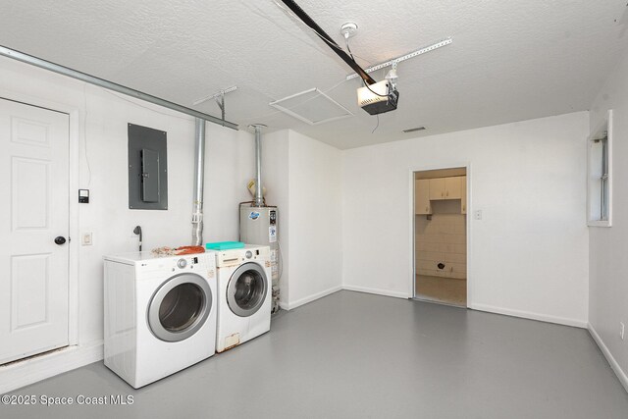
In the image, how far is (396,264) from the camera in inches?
177

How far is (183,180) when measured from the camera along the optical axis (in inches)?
129

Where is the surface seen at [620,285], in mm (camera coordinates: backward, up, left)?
(-2219, -564, -2290)

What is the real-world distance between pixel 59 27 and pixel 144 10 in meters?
0.63

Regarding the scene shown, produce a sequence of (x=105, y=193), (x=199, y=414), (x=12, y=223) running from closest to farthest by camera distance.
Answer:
(x=199, y=414)
(x=12, y=223)
(x=105, y=193)

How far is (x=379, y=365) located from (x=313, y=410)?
77 centimetres

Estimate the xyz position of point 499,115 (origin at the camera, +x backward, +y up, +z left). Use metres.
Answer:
(-3.40, 1.08, -2.13)

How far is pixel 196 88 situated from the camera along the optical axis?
270cm

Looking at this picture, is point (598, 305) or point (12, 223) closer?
point (12, 223)

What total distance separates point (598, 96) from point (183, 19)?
3.64 m

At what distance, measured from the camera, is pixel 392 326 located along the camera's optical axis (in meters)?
3.30

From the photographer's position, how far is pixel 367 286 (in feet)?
15.6

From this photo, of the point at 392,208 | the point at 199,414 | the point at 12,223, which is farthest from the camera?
the point at 392,208

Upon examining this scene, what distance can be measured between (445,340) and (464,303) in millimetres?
1419

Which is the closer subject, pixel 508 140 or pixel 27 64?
pixel 27 64

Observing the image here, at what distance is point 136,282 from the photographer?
2113 mm

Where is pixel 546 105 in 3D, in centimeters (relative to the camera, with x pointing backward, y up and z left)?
(-309, 108, -242)

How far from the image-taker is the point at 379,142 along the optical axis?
4.59 m

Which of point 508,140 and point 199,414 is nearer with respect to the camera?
point 199,414

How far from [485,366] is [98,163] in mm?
3709

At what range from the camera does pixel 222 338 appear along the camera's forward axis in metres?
2.66

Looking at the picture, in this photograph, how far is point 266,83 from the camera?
8.55 feet

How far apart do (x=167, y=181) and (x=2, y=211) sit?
4.08ft
